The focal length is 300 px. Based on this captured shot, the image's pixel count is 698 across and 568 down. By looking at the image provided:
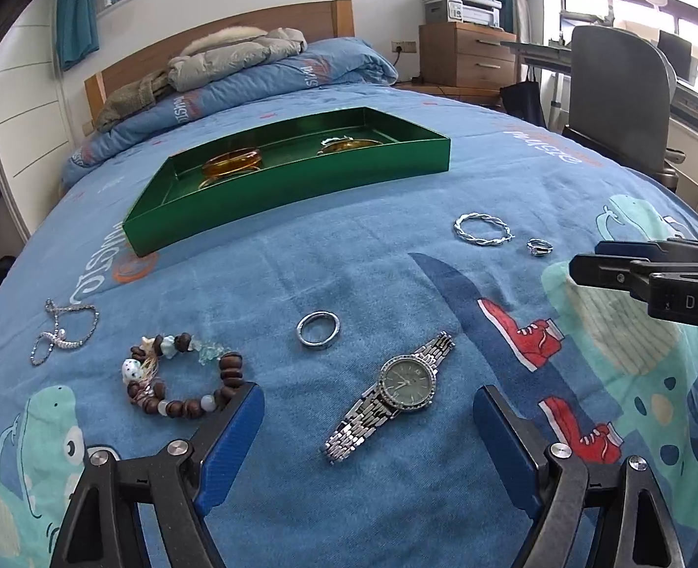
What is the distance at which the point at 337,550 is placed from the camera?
0.247ft

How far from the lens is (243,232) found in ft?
0.702

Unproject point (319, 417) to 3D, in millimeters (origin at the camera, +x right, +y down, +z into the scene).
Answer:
(-12, 53, 113)

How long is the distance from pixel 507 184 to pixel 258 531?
30.5cm

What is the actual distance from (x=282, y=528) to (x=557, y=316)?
16.3cm

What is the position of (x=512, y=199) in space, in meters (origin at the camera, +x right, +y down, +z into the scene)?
(0.136, -0.073, 0.221)

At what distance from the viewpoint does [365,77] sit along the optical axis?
3.695ft

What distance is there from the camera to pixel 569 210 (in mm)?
207

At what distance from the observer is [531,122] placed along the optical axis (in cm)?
129.2

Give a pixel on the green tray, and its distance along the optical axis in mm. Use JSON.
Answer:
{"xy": [243, 203], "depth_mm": 225}

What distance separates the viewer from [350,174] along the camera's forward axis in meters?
0.241

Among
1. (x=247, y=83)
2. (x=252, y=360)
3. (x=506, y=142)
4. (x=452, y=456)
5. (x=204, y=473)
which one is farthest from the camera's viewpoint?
(x=247, y=83)

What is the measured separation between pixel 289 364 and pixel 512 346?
0.104 m

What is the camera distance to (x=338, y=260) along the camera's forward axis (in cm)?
17.6

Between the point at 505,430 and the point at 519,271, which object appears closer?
the point at 505,430

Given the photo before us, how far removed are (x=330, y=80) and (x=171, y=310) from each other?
50.00 inches

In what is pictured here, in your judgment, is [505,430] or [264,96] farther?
[264,96]

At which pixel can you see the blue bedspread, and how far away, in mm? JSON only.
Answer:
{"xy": [312, 272], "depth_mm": 171}

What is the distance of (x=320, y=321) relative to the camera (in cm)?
14.6
